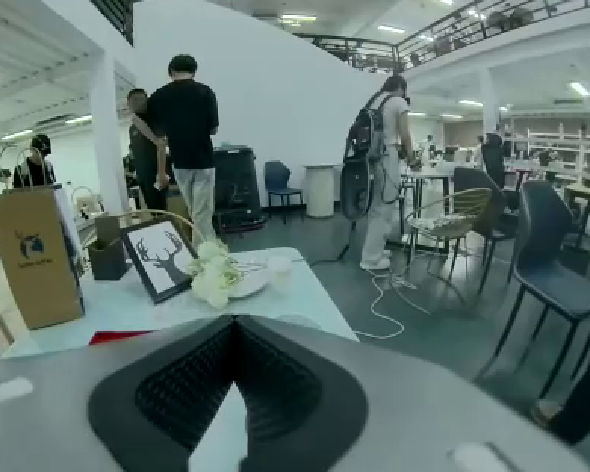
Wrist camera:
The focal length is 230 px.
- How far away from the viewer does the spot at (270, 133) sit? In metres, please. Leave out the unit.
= 2.930
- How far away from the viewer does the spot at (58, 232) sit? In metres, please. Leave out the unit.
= 0.268
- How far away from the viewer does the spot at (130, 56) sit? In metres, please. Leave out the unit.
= 2.064
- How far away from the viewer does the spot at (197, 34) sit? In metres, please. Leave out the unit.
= 2.231
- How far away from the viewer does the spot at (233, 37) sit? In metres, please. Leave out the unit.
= 2.385
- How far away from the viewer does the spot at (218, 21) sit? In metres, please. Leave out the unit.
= 2.258
